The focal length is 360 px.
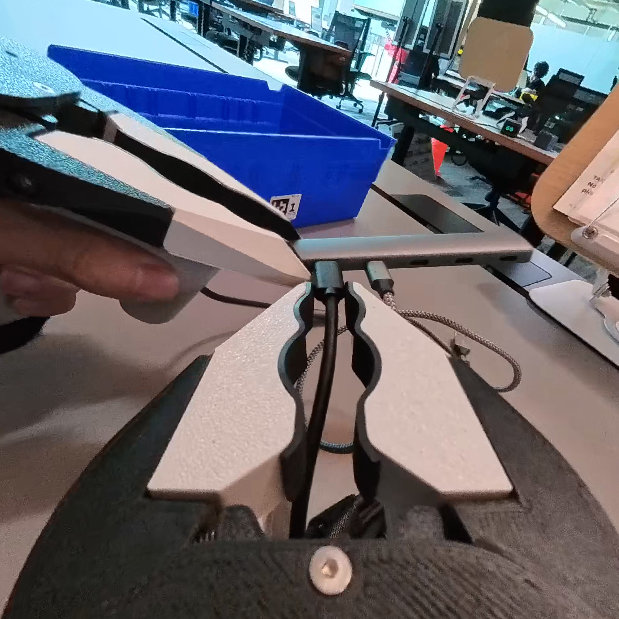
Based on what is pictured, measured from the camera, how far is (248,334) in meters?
0.10

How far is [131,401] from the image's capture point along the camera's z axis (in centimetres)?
20.5

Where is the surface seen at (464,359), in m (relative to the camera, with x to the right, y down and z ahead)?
(0.134, 0.044, 0.301)

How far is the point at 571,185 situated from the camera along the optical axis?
33.1cm

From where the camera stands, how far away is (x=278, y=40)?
307.5 centimetres

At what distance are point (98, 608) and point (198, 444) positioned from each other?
28mm

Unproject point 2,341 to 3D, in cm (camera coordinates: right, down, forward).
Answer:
(-13.9, 1.5, 17.4)

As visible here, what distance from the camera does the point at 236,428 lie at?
2.95 inches

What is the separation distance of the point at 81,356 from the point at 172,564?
8.11 inches

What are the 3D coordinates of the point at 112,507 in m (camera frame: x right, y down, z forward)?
(-0.033, 0.033, 0.062)

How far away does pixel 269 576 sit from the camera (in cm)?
4.8

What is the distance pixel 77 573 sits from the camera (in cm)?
5.4

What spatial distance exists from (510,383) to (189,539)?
300 millimetres

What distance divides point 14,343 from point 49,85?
11.3cm

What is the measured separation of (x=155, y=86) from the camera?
1.389ft

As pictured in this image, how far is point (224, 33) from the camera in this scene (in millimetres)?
4143
